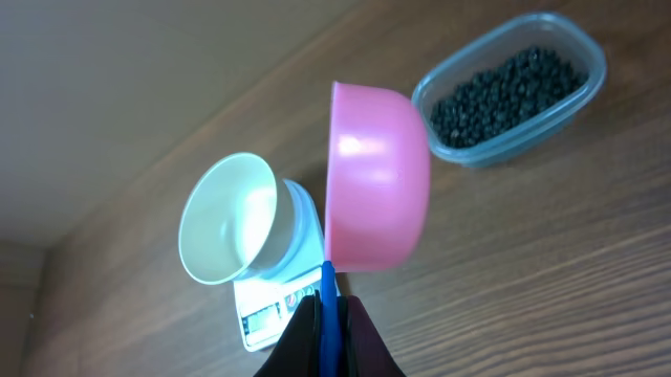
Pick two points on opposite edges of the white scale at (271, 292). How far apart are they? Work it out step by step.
True size ≈ 20.3 cm
Opposite edges: (244, 347), (315, 207)
Size in pixels = √((315 − 244)² + (347 − 207)²) = 157 px
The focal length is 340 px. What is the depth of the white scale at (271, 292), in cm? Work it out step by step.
Depth = focal length × true size / size in pixels = 340 × 20.3 / 157 = 44.0 cm
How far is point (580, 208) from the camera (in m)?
0.313
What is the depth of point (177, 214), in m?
0.654
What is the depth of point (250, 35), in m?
0.586
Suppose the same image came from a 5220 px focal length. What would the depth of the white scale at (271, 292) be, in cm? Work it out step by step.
Depth = focal length × true size / size in pixels = 5220 × 20.3 / 157 = 674.9 cm
